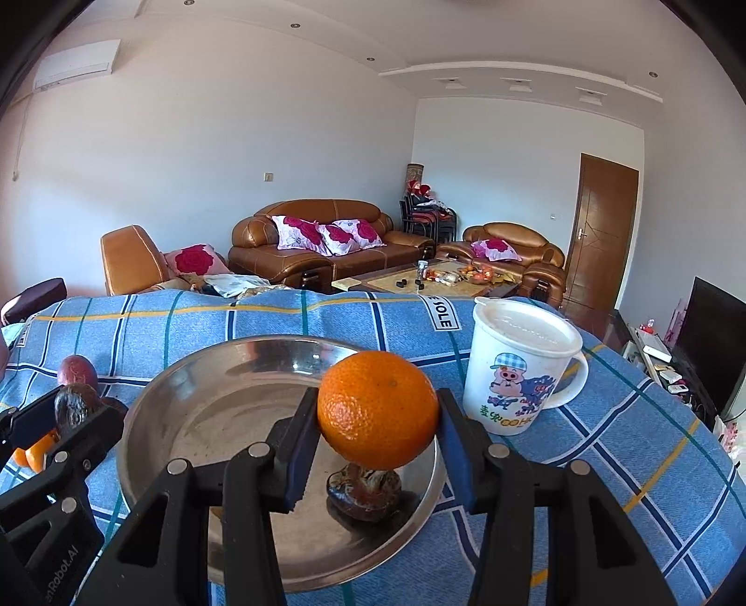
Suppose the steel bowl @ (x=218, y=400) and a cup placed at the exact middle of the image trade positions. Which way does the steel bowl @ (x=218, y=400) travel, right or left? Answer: right
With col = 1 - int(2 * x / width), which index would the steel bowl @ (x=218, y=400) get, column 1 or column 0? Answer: column 1
